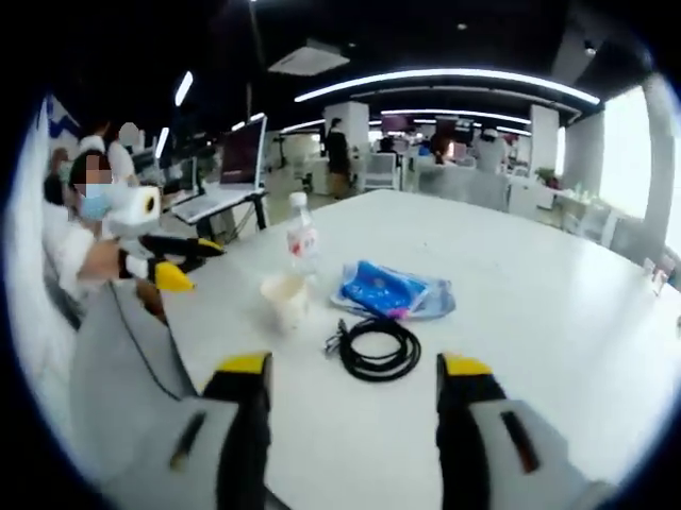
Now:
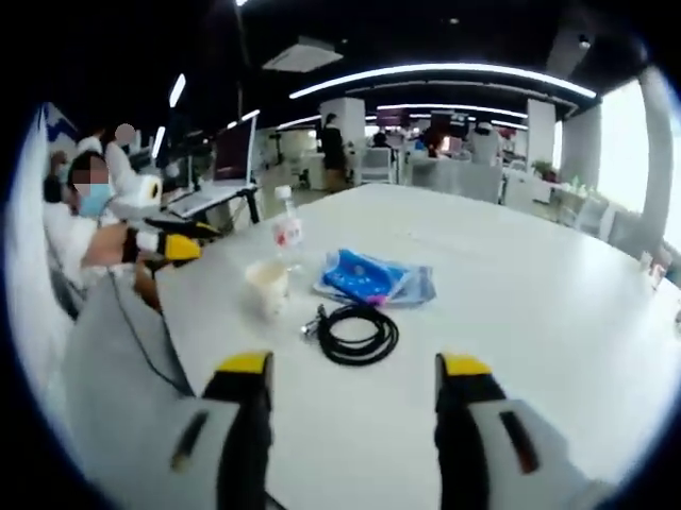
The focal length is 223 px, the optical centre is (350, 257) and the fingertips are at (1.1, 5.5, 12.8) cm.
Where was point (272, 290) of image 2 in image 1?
[291, 305]
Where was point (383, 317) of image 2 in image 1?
[405, 331]
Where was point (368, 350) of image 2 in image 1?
[391, 365]
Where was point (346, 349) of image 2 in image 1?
[368, 364]
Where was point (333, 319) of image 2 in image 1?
[354, 333]
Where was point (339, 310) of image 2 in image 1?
[360, 324]
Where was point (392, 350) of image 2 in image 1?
[415, 366]
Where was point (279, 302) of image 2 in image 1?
[297, 317]
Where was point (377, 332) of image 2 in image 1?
[399, 347]
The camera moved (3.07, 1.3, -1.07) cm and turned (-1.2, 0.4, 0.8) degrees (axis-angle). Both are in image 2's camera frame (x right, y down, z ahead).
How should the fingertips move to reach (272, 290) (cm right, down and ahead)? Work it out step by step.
Same point in image 1: (291, 305)
Lens distortion: too large to triangulate
Estimated depth ≈ 30.2 cm
Right of the camera ≈ -11.1 cm
Down from the camera ≈ 4.7 cm
From the fingertips = (right, down, depth) − fingertips = (-11.1, 4.7, 30.2) − (1.1, 5.5, 12.8) = (-12.2, -0.8, 17.4) cm
Is that point where the fingertips would close? no
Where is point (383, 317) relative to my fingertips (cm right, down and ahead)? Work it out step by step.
Same point in image 1: (405, 331)
Lens distortion: too large to triangulate
Estimated depth ≈ 32.5 cm
Right of the camera ≈ 4.9 cm
Down from the camera ≈ 9.0 cm
From the fingertips = (right, down, depth) − fingertips = (4.9, 9.0, 32.5) − (1.1, 5.5, 12.8) = (3.8, 3.5, 19.7) cm
Is that point where the fingertips would close? no
